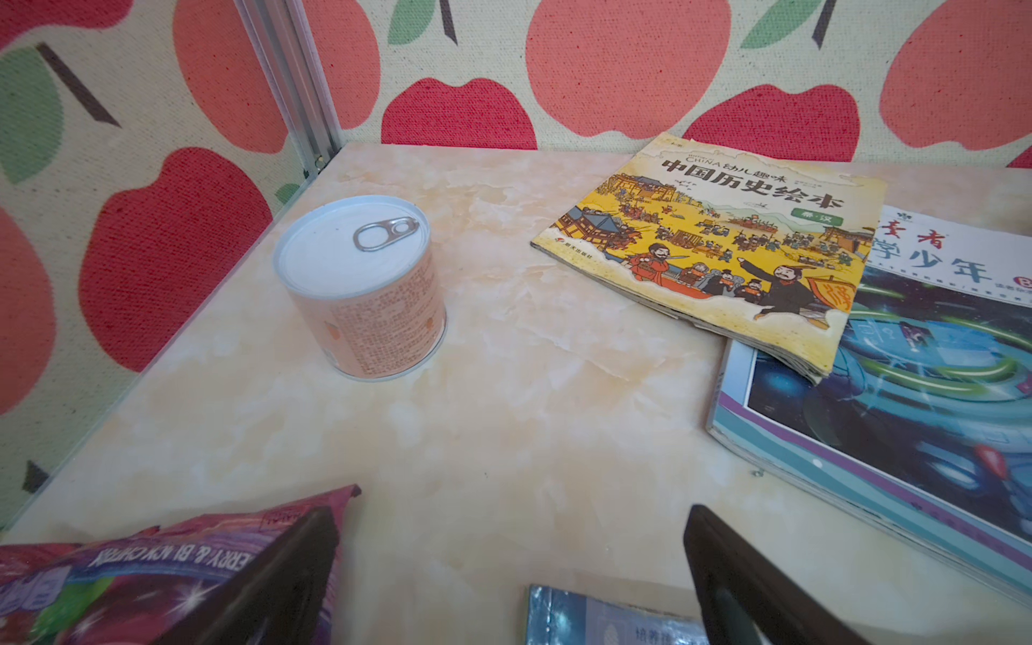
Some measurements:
Scanning the image left to right, which of the snack packet at (141, 581) or the can at (364, 286) would the arm reach last?
A) the can B) the snack packet
Answer: A
If a horizontal line swept up the image from its bottom edge, which would it touch first, the can at (364, 286) or the snack packet at (141, 581)?
A) the can B) the snack packet
Answer: B
Which way, left or right, would the snack packet at (141, 581) travel in the picture if someone kicked it straight away from the can at (364, 286)?
A) left B) right
Answer: A
